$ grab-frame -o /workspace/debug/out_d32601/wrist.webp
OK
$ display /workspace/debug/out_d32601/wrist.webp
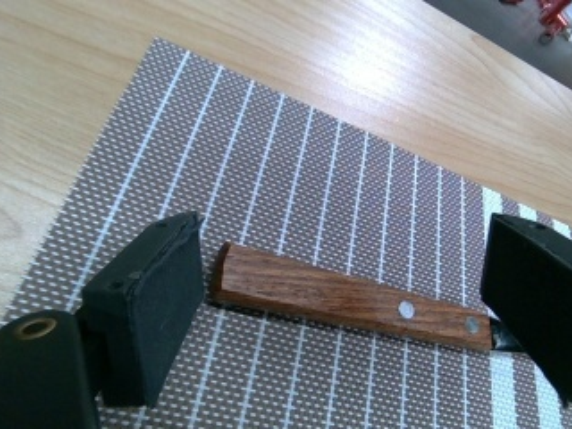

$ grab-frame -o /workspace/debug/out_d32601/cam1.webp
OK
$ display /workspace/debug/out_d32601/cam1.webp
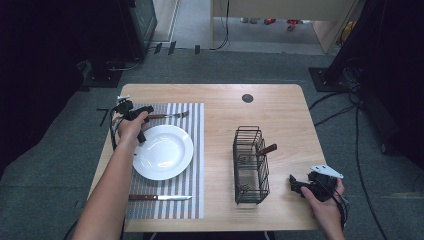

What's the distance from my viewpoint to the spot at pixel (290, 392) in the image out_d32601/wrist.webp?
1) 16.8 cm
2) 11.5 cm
2) 11.5 cm
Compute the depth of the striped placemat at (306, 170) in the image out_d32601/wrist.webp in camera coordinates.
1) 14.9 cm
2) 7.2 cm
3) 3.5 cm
1) 14.9 cm
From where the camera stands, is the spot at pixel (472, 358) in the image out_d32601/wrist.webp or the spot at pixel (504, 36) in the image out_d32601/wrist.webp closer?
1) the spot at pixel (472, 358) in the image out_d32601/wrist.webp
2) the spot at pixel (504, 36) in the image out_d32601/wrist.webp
1) the spot at pixel (472, 358) in the image out_d32601/wrist.webp
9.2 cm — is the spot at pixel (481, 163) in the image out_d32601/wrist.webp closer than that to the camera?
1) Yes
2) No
2) No
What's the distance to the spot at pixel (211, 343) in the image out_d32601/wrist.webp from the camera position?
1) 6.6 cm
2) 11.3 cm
2) 11.3 cm
